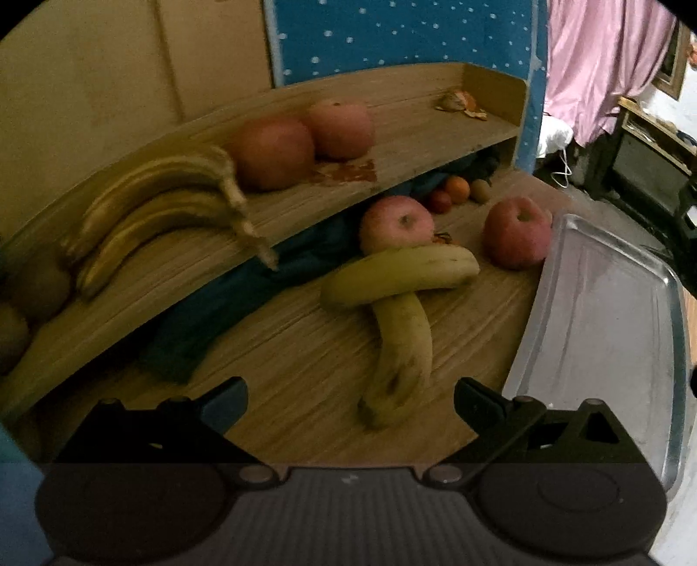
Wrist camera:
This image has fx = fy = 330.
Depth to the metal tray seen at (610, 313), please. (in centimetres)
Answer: 24.6 cm
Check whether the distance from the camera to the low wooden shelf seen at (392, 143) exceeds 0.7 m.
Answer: No
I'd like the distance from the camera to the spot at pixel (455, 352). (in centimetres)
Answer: 23.7 cm
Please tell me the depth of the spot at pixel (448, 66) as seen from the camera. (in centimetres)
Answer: 35.1 cm
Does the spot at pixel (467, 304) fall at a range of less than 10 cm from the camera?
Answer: No
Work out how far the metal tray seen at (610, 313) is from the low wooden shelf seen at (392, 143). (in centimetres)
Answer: 28.4 cm
